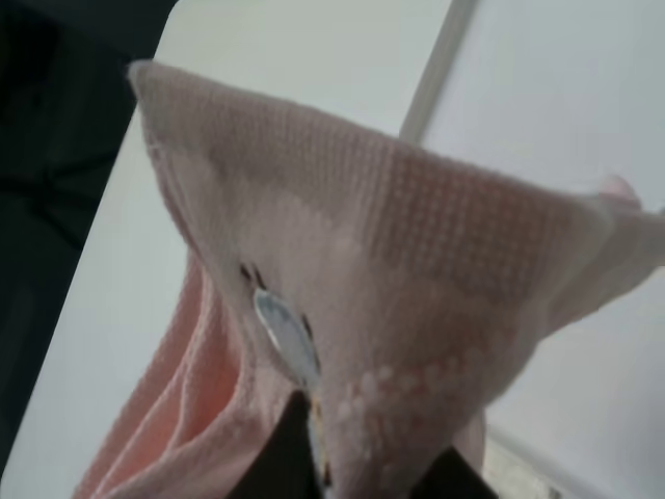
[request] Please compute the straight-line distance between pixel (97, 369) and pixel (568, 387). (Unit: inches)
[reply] 17.6 in.
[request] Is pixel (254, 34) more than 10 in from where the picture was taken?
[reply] Yep.
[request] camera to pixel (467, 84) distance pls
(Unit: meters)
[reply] 0.360 m.
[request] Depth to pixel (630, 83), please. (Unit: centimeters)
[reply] 29.9 cm.
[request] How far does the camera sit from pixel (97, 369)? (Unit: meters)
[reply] 0.594 m.
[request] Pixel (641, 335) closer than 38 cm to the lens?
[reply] Yep.
